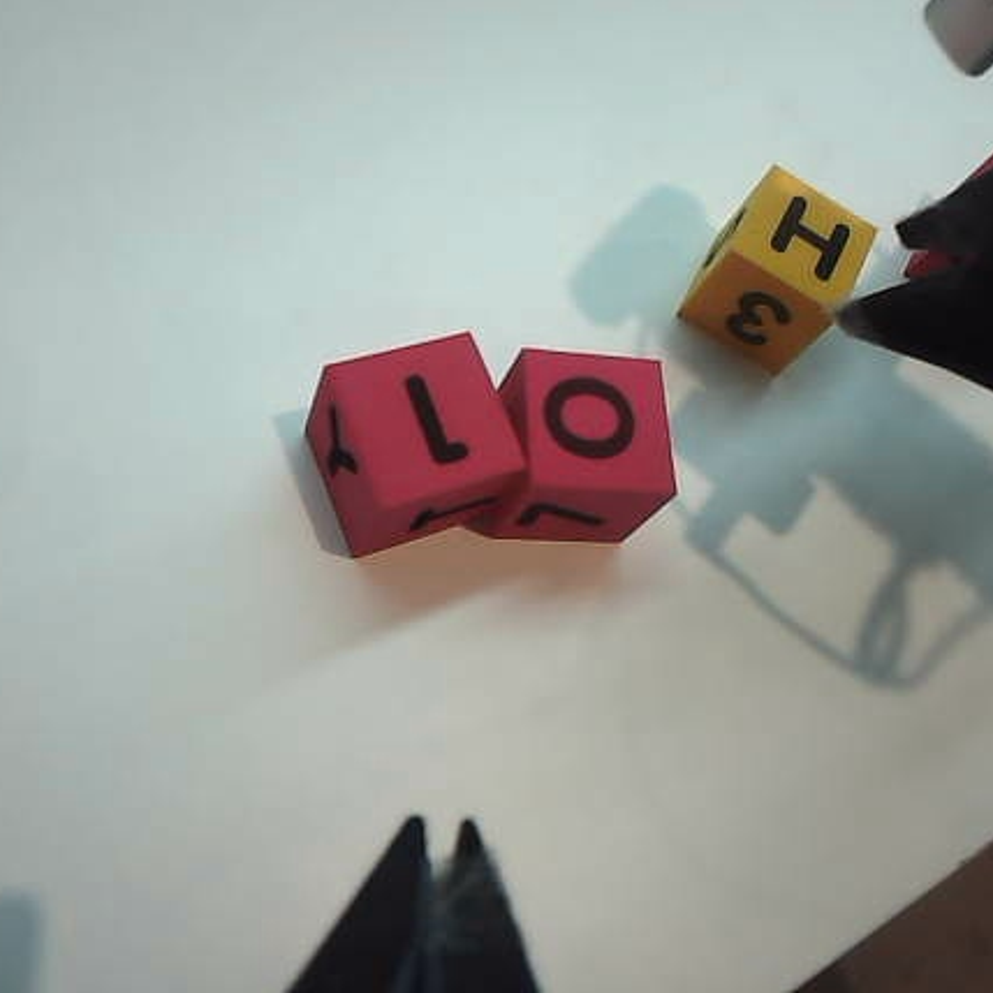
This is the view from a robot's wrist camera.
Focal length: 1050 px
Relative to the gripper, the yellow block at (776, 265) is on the right.
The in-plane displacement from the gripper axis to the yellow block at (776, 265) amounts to 3.7 inches to the right and 2.1 inches down.
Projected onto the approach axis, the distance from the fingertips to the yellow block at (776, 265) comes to 12.4 inches.
